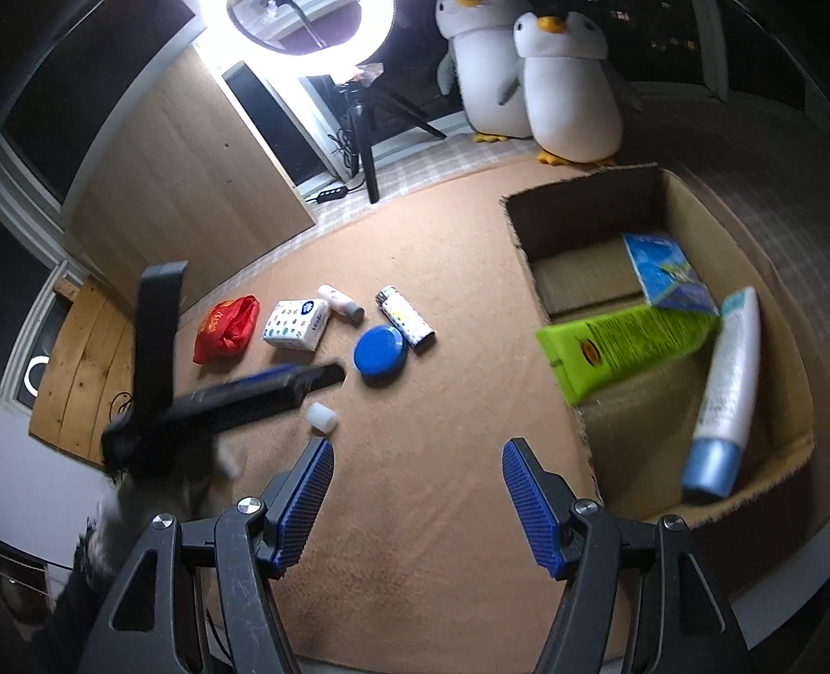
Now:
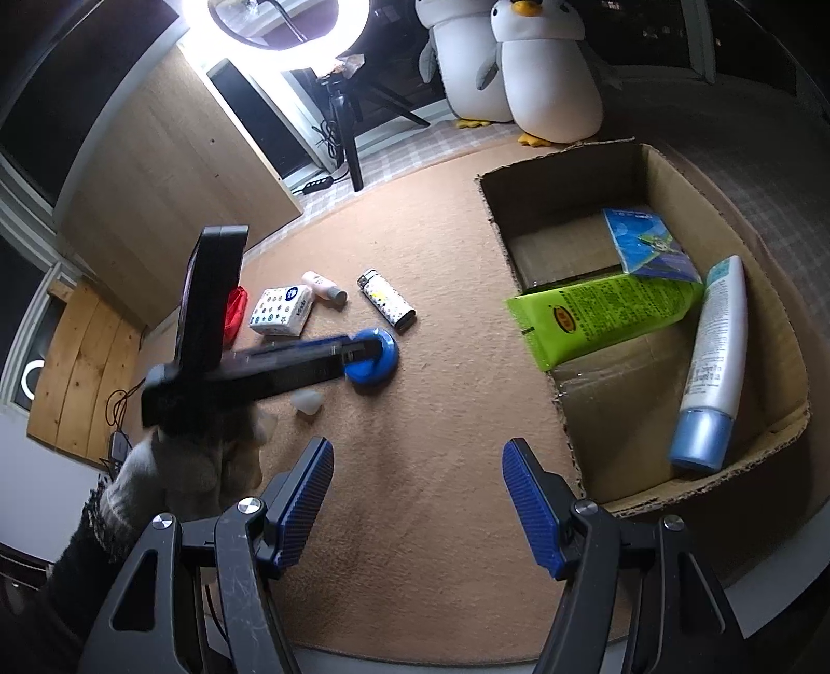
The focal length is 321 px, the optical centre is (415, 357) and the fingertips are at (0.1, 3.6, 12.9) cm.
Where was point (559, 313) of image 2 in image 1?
[586, 346]
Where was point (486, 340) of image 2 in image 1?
[507, 365]
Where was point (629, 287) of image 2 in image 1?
[650, 319]
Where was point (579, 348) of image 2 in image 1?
[603, 381]
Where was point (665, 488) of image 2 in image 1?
[675, 512]
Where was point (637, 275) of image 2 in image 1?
[658, 307]
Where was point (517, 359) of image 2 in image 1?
[538, 385]
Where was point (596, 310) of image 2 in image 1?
[620, 343]
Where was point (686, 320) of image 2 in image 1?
[701, 351]
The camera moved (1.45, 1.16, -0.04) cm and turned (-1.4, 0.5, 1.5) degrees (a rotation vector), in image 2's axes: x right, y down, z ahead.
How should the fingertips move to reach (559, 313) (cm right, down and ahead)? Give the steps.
Same point in image 1: (586, 346)
Lens distortion: too large to triangulate
Depth ≈ 16.0 cm
Right of the camera ≈ 7.8 cm
Down from the camera ≈ -2.4 cm
Offset = (right, down, depth) - fingertips = (7.8, -2.4, 16.0) - (0.1, 3.6, 12.9) = (7.7, -6.0, 3.1) cm
Between the fingers? no
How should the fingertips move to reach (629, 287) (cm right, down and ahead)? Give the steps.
Same point in image 1: (650, 319)
Lens distortion: too large to triangulate
Depth ≈ 16.6 cm
Right of the camera ≈ 13.5 cm
Down from the camera ≈ -4.4 cm
Offset = (right, down, depth) - fingertips = (13.5, -4.4, 16.6) - (0.1, 3.6, 12.9) = (13.4, -8.0, 3.7) cm
Between the fingers? no
